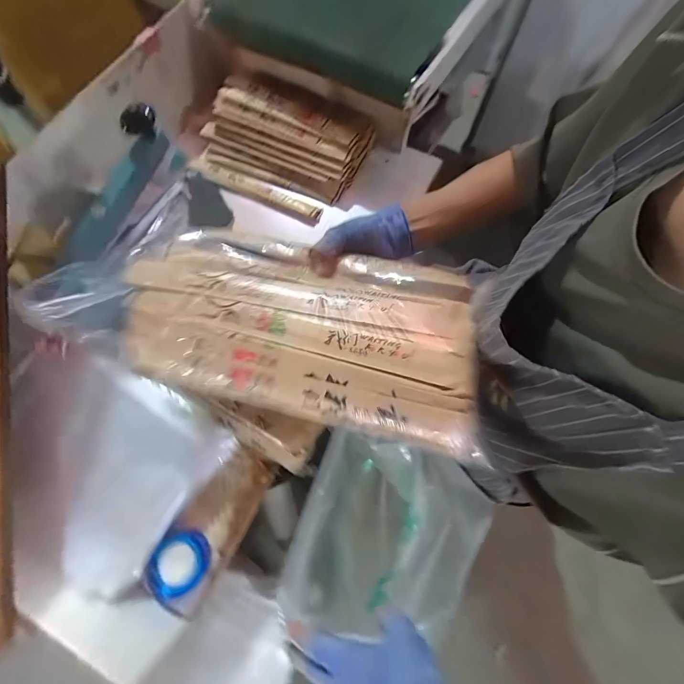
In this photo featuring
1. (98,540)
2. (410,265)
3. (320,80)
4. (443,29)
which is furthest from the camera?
(443,29)

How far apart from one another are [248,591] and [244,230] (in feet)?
1.964

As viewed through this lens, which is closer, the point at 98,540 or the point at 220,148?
the point at 98,540

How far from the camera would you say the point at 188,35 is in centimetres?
56.5

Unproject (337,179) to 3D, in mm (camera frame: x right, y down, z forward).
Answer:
(-8, -289, 550)

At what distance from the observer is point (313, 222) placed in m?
0.558

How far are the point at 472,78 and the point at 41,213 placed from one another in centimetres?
102.2

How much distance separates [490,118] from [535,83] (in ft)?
0.429

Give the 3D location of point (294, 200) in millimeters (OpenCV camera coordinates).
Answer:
(-87, -260, 571)

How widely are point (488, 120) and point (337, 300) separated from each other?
107.1cm

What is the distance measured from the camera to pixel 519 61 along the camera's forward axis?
813mm

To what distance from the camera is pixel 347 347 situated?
0.750 ft

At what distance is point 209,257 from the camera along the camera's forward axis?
27.2 centimetres

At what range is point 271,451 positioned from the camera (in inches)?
15.85

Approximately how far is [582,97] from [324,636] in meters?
0.560

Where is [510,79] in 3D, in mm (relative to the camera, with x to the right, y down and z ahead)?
(462, -722, 851)

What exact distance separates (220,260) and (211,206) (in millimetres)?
334

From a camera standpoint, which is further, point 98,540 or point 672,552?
point 98,540

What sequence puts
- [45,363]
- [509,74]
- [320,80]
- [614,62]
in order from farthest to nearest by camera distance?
[509,74] > [614,62] > [320,80] > [45,363]

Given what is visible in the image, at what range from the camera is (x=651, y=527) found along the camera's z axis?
0.615 ft

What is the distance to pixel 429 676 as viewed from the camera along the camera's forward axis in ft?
0.759

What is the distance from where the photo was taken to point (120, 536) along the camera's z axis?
0.374 metres
